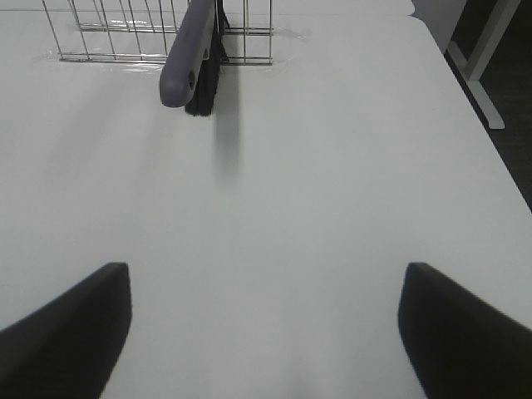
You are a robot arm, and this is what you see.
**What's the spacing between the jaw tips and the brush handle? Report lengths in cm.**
31.4 centimetres

